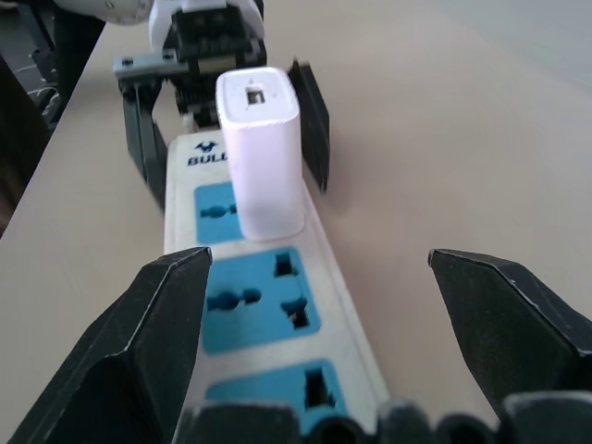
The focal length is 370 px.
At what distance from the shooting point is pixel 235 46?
0.610ft

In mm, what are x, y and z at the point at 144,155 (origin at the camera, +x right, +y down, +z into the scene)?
(-73, -33, 183)

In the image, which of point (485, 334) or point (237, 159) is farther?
point (237, 159)

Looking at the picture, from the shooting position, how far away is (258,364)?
0.11 m

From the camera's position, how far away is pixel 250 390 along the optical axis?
0.341ft

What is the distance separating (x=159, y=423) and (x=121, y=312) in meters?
0.02

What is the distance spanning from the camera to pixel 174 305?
7.3 cm

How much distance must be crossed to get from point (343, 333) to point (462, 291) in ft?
0.14

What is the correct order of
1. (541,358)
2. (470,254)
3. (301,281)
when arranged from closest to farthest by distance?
(541,358) < (470,254) < (301,281)

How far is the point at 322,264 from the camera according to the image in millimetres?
135

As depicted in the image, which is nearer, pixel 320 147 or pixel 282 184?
pixel 282 184

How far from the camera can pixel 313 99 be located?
0.21m

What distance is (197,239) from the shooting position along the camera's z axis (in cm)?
14.3

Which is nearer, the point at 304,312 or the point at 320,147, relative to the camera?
the point at 304,312

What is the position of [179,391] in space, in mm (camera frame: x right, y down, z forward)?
(-22, 34, 73)

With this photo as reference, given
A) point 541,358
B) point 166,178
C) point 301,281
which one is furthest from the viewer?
point 166,178

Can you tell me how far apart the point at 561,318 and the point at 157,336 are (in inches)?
2.79

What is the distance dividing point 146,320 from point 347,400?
0.215 feet

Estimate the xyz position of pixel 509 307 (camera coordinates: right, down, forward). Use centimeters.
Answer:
(4.2, 1.7, 7.0)

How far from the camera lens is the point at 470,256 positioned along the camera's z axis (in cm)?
8.8

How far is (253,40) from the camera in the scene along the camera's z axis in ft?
0.65

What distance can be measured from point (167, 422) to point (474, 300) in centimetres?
6.9

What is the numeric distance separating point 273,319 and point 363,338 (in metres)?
0.03
